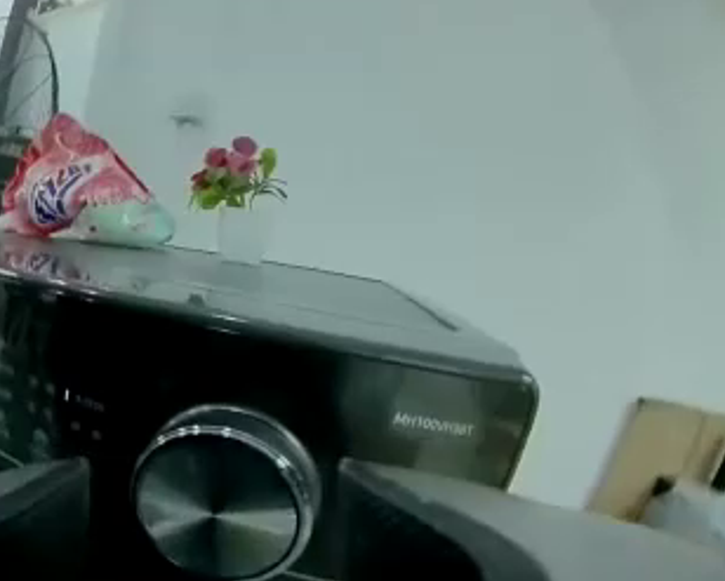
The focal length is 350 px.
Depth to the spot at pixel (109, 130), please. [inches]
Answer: The spot at pixel (109, 130) sits about 32.4 inches away.
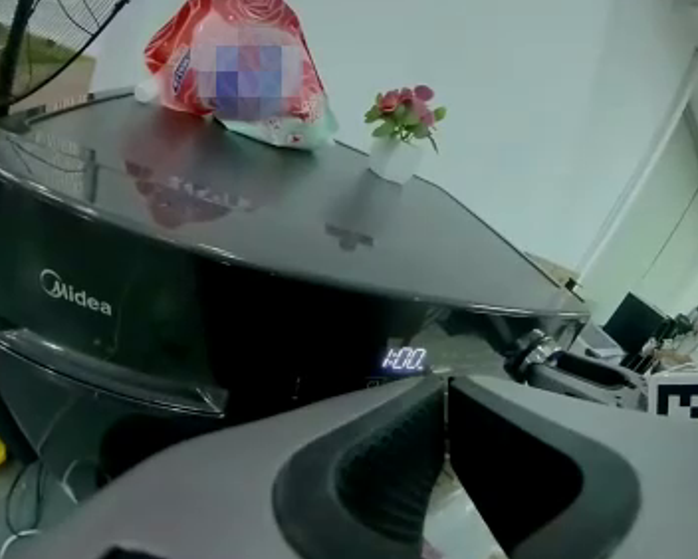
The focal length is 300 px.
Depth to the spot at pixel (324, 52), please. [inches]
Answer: The spot at pixel (324, 52) sits about 27.2 inches away.
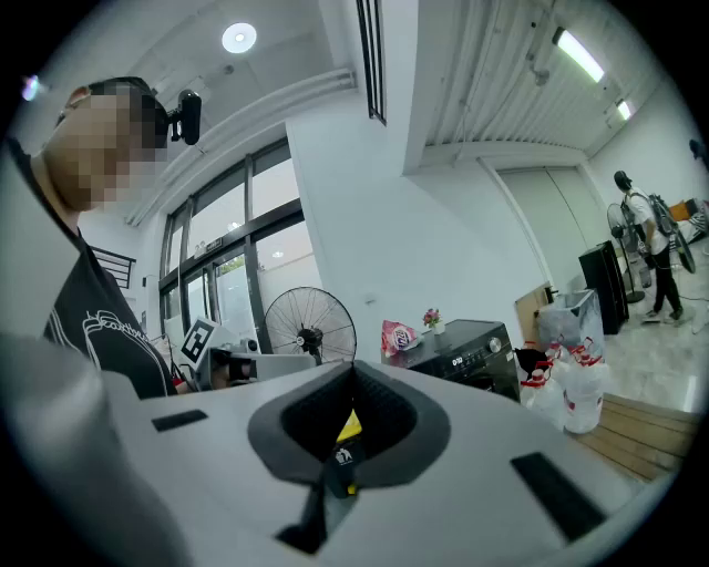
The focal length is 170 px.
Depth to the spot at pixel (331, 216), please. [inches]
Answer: The spot at pixel (331, 216) sits about 65.4 inches away.
